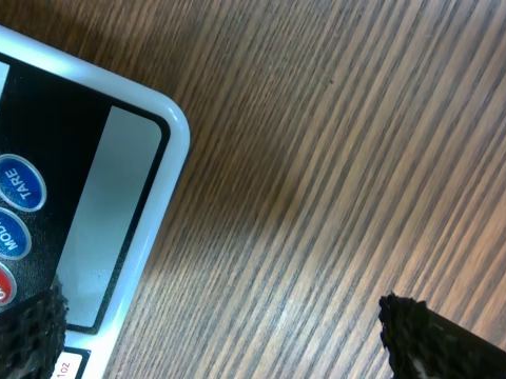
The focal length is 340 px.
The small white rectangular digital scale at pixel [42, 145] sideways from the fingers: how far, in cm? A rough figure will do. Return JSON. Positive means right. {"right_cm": -5}
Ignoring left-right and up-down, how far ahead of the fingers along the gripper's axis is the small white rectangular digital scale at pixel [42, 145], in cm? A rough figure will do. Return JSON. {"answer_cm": 1}
